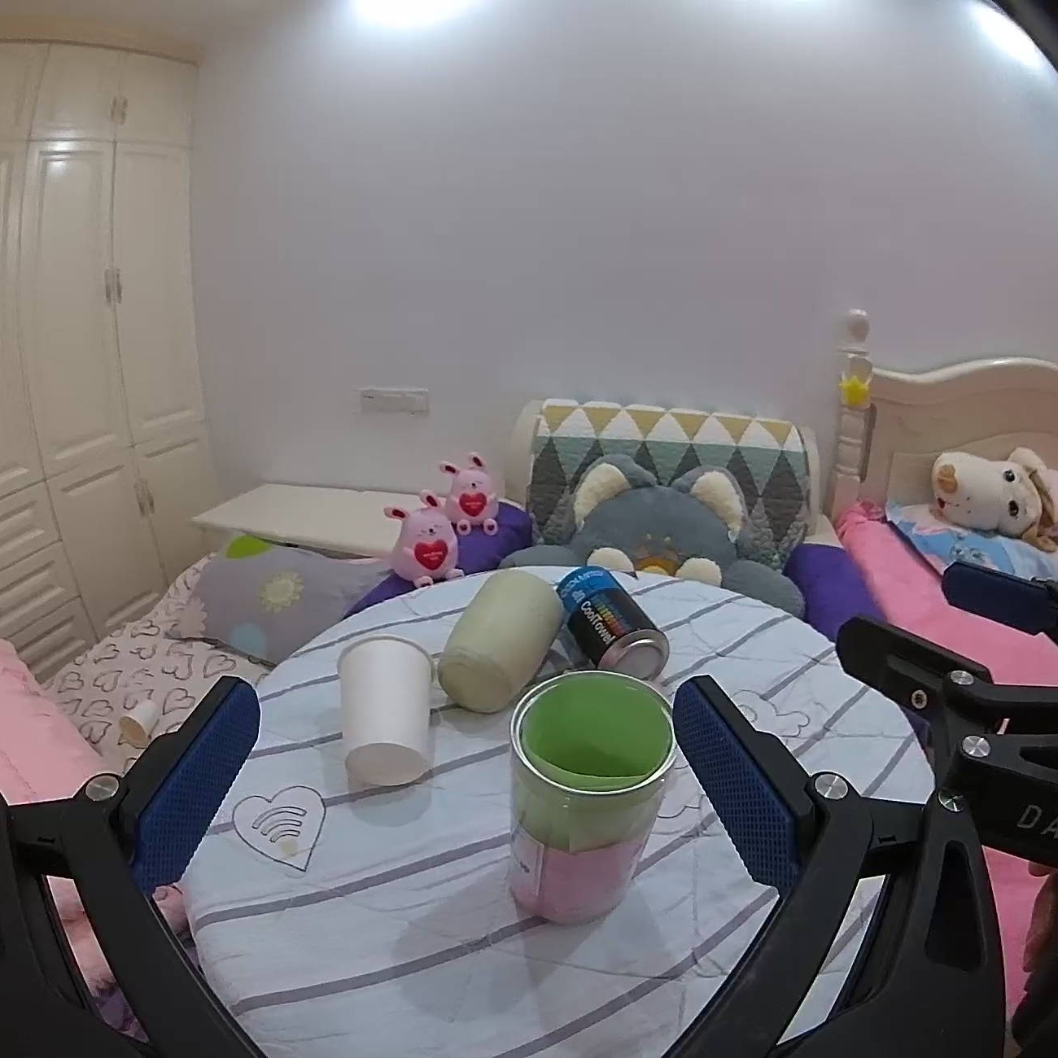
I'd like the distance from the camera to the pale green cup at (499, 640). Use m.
0.360 m

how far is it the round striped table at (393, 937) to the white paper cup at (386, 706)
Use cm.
14.6 cm

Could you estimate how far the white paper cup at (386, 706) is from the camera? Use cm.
30.3 cm

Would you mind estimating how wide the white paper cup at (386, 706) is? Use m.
0.060 m

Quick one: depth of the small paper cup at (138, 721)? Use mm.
840 mm

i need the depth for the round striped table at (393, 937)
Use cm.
19.6 cm

